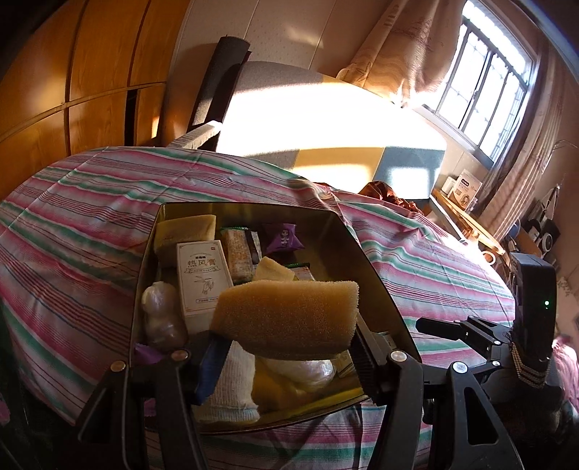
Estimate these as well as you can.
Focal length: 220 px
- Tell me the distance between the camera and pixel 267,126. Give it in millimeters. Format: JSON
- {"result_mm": 874}
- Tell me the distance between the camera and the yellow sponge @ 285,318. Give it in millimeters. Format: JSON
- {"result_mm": 82}
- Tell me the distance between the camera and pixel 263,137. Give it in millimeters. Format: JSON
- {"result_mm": 899}
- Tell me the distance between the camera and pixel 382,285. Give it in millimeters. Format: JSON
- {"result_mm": 263}
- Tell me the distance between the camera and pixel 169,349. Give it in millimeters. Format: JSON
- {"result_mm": 173}
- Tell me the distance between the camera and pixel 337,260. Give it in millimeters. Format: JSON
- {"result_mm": 351}
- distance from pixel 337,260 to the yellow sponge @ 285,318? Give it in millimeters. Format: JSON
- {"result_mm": 282}
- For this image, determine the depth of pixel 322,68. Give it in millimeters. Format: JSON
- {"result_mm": 879}
